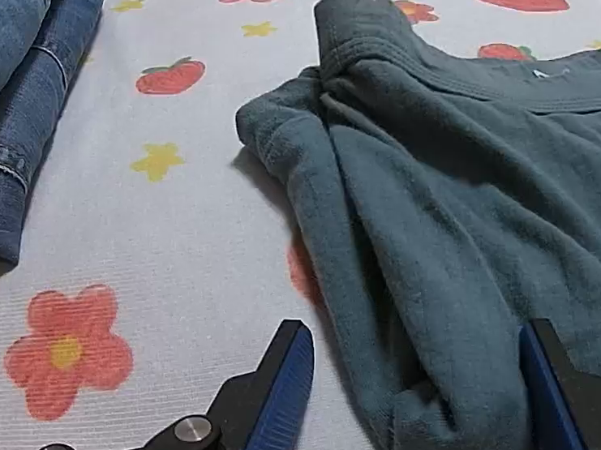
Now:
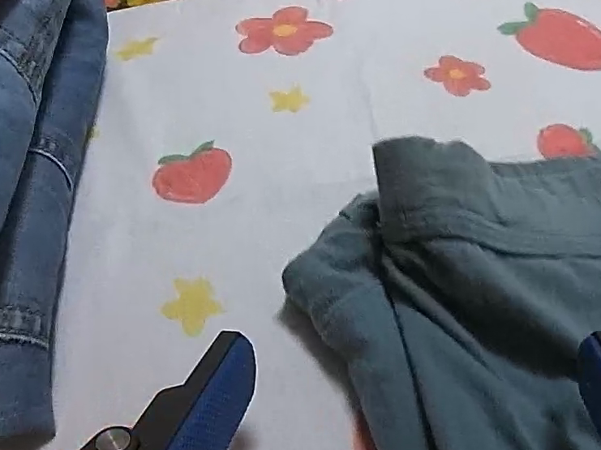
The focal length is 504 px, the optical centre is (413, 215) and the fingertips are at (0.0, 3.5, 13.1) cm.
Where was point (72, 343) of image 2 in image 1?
[48, 198]
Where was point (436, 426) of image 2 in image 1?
[361, 204]
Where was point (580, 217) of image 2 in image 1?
[508, 88]
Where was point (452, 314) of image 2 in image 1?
[379, 125]
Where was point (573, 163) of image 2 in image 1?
[508, 61]
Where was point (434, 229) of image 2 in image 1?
[359, 52]
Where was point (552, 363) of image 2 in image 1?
[476, 168]
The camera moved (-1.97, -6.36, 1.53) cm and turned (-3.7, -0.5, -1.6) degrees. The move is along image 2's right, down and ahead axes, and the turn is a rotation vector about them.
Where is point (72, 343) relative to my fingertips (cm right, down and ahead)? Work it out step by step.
In image 1: (48, 198)
Lens distortion: too large to triangulate
Estimated depth ≈ 13.6 cm
Right of the camera ≈ -11.4 cm
Down from the camera ≈ 4.3 cm
From the fingertips = (right, down, depth) − fingertips = (-11.4, 4.3, 13.6) − (0.0, 3.5, 13.1) = (-11.4, 0.8, 0.5) cm
If I closed now, would that point be between the fingertips? no
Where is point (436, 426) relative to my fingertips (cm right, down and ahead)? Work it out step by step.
In image 1: (361, 204)
Lens distortion: large, but it has little effect on this depth
With the camera's turn undone = (361, 204) rotated by (3.7, 0.5, 1.6) degrees = (366, 170)
Shift in y = 170 − 426 = -256 px
Pixels from centre = 170 − 215 = -45 px
Depth = (focal length × move down − pixels from centre × move ahead) ÷ shift = (504 × (-6.36) − (-45) × 1.53) ÷ (-256) = (-3205.44 − (-68.85)) ÷ (-256) = -3136.59 ÷ (-256) = 12.3 cm
Right of the camera ≈ 0.6 cm
Down from the camera ≈ 5.5 cm
From the fingertips = (right, down, depth) − fingertips = (0.6, 5.5, 12.3) − (0.0, 3.5, 13.1) = (0.6, 2.0, -0.8) cm
If I closed now, would that point be between the fingertips? maybe
